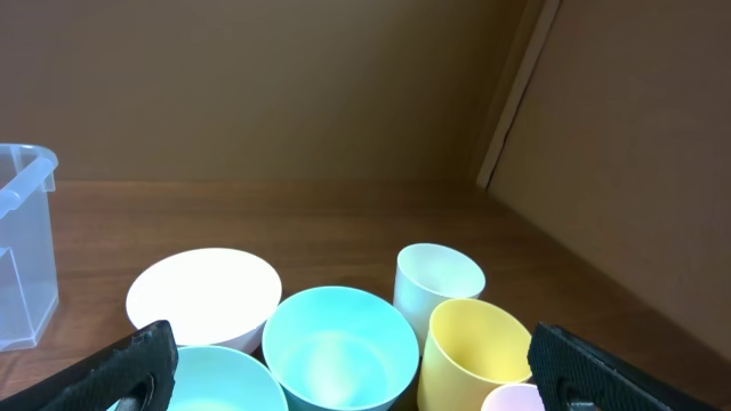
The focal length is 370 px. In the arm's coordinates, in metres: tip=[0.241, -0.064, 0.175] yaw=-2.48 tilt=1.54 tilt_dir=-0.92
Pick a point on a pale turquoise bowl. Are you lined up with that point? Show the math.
Pale turquoise bowl: at (339, 371)
Spot straight below the gripper: below the picture
Error right in the picture ≈ 0.011 m
Error up in the picture ≈ 0.146 m
Picture right, in the arm's axes = (cos(yaw), sin(yaw)) = (cos(-2.48), sin(-2.48)) = (-0.789, -0.614)
Picture up, in the arm's axes = (-sin(yaw), cos(yaw)) = (0.614, -0.789)
Move = error right × picture right + error up × picture up = 0.011 × (-0.789, -0.614) + 0.146 × (0.614, -0.789) = (0.081, -0.122) m
Goal = tip + move = (0.241, -0.064) + (0.081, -0.122) = (0.322, -0.186) m
Distance to move = √(0.081² + (-0.122)²) = 0.146 m
Lined up (within 0.02 m)? 0.146 ≥ 0.02, so no
